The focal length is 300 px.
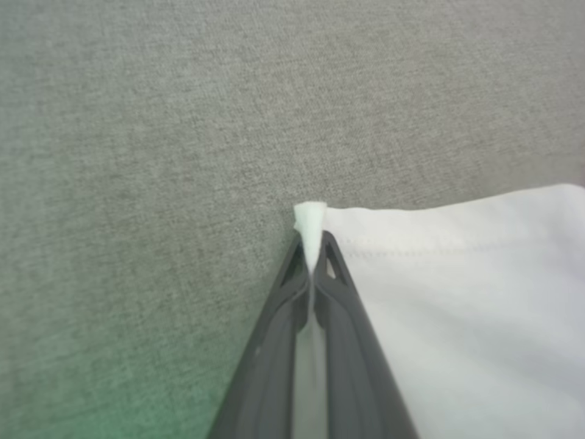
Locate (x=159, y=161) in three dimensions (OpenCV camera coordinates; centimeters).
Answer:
(-4.4, -1.9, 10.1)

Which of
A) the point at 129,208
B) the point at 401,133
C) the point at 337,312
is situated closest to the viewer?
the point at 337,312

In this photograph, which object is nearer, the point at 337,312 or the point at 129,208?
the point at 337,312

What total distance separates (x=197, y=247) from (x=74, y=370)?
1.81 inches

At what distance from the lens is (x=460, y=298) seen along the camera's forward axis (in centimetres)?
10.2

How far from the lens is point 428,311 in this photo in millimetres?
99

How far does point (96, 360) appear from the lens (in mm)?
81

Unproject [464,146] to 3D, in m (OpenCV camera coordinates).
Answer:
(0.075, -0.032, 0.126)

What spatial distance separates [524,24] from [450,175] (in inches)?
5.16

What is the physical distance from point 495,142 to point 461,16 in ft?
0.265

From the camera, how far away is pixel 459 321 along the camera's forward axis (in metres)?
0.100

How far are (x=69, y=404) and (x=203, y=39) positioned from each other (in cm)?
13.1

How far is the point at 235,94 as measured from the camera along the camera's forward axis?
0.115 meters

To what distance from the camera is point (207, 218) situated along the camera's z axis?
0.098 metres

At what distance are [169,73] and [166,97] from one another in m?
0.011

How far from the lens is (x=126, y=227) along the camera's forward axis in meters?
0.093

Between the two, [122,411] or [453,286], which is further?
[453,286]

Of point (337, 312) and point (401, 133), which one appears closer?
point (337, 312)

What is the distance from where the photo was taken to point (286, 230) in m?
0.100

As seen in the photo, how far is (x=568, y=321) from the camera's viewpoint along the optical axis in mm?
106

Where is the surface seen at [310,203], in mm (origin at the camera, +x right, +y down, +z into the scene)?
(6, -6, 104)

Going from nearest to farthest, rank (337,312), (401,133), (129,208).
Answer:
1. (337,312)
2. (129,208)
3. (401,133)

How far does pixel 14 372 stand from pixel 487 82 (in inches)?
8.38
